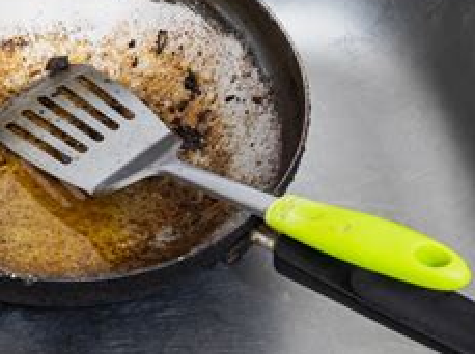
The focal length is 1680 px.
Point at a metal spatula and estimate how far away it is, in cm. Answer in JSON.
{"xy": [146, 148], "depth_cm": 94.3}
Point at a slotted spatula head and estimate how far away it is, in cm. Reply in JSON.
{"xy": [84, 131], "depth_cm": 95.8}
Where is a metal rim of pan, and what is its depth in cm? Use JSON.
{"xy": [48, 284], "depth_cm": 83.9}
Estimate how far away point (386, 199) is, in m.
1.01
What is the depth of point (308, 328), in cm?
93.9
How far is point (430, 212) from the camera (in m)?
1.00
